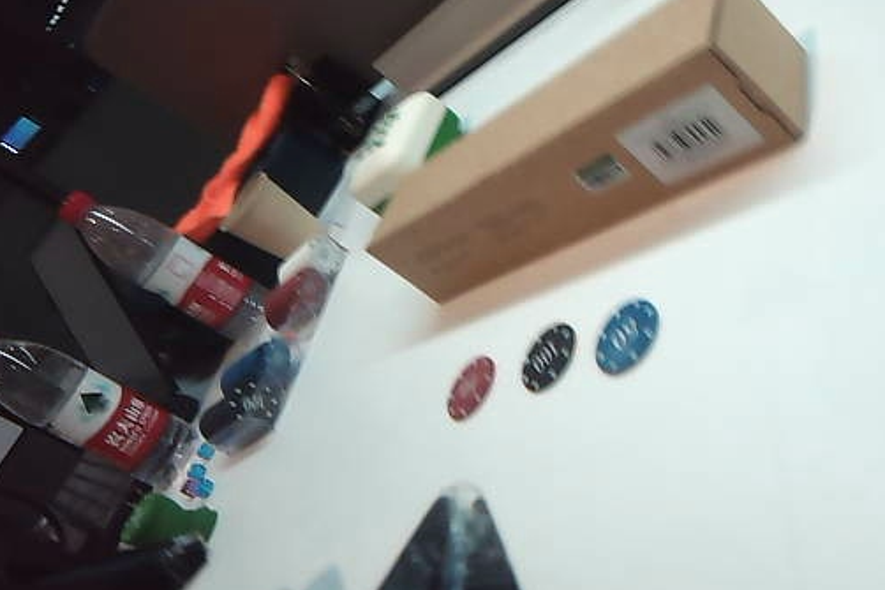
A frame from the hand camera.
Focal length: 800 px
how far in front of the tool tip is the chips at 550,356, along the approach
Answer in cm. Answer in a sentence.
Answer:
It's 24.3 cm.
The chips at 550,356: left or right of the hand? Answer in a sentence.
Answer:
Pretty sure it's right.
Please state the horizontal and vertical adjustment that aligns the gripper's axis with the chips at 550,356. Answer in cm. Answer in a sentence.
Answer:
Go 1.2 cm right and 20.7 cm down.
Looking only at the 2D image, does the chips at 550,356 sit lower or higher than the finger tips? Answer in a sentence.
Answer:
The chips at 550,356 is higher in the 2D image.
